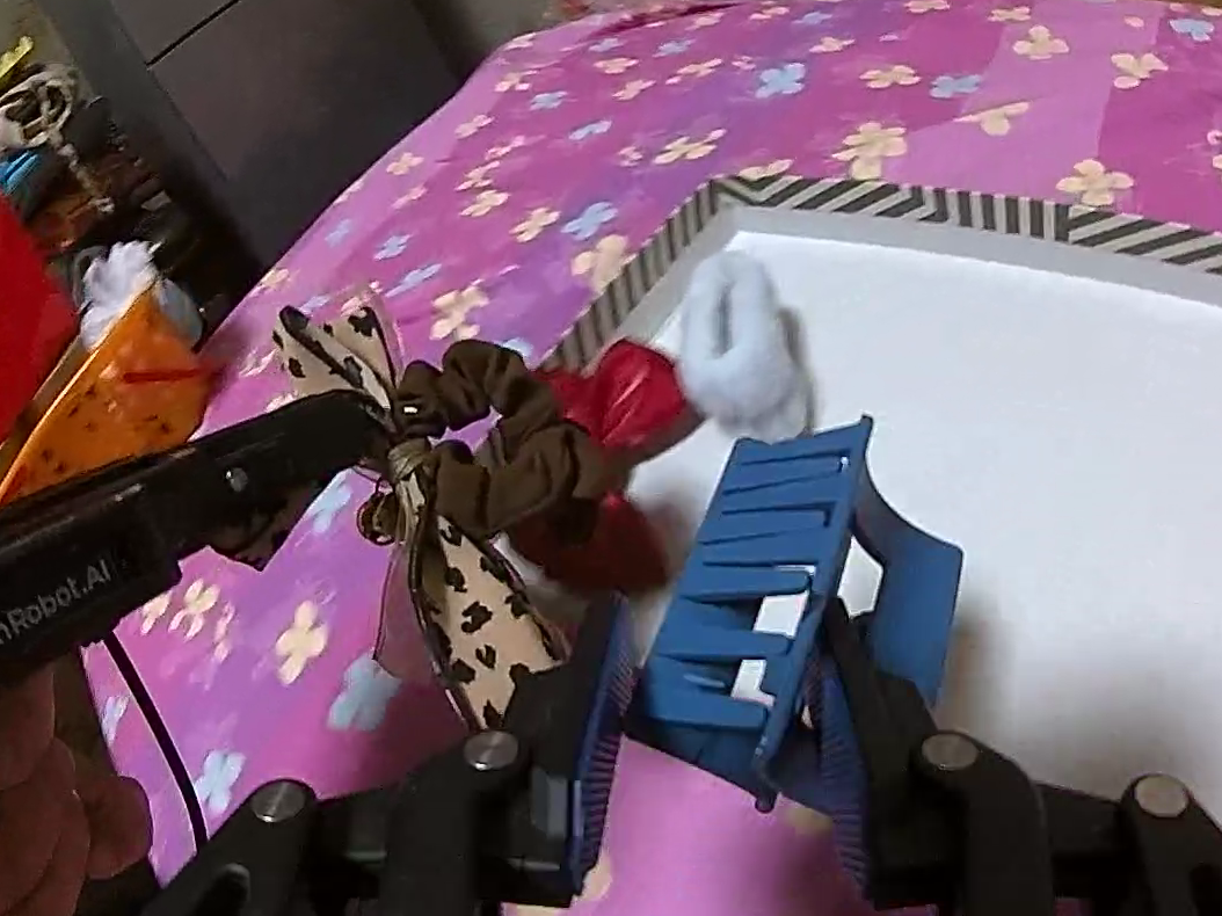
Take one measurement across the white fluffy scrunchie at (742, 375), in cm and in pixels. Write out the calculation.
Real size ≈ 4.1 cm
Edges: (679, 374), (788, 334)
Apparent size = √((788 − 679)² + (374 − 334)²) = 116 px
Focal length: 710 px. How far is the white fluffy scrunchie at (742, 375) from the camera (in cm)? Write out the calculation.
Depth = focal length × real size / apparent size = 710 × 4.1 / 116 = 25.1 cm
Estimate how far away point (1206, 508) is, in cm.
19.3
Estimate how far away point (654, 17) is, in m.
0.727
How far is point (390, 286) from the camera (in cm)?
50.3
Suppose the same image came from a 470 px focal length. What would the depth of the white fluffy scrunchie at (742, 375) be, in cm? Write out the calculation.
Depth = focal length × real size / apparent size = 470 × 4.1 / 116 = 16.6 cm
